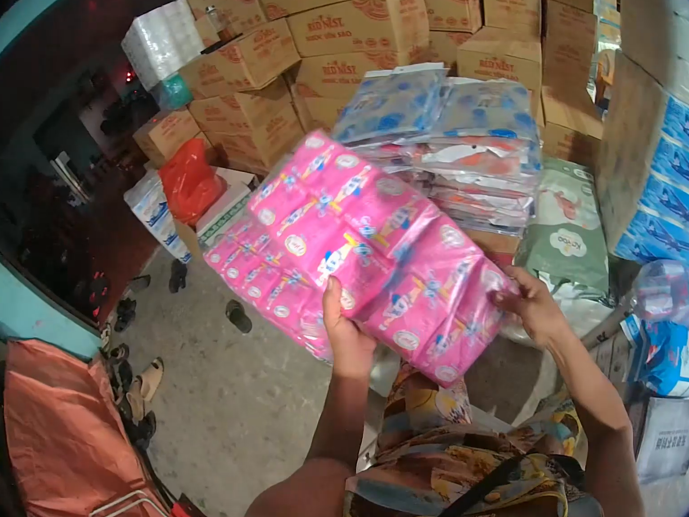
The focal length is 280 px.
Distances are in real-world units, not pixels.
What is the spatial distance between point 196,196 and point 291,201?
962 millimetres

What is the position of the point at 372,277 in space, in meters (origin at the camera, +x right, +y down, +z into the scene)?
(0.033, 0.022, 0.324)

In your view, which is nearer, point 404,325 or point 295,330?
point 404,325

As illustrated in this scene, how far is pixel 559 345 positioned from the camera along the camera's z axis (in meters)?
0.264

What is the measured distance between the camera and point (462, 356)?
1.085ft

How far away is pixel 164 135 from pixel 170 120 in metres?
0.096

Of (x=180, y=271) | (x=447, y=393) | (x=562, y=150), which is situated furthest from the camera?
(x=180, y=271)

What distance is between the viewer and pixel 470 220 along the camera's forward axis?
22.86 inches

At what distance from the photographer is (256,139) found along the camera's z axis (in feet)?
3.841

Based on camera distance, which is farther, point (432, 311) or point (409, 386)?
point (409, 386)

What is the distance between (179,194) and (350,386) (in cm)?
124.9

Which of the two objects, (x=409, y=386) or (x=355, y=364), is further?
(x=409, y=386)

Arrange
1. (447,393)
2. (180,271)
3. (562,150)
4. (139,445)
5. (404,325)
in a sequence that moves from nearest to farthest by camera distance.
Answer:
(404,325) → (447,393) → (562,150) → (139,445) → (180,271)

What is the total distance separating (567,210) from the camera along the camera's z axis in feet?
1.814

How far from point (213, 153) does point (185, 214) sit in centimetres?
58.0

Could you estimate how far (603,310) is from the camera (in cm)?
51.3

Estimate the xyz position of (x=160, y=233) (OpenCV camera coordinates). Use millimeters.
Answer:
(-1163, -155, 1459)

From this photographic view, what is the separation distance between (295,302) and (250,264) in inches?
6.62

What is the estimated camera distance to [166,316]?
1520mm

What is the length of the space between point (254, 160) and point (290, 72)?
1.612 ft

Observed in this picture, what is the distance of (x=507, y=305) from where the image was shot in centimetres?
32.0

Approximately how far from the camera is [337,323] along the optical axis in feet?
1.114

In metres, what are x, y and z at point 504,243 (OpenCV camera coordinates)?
(0.367, -0.032, 0.558)
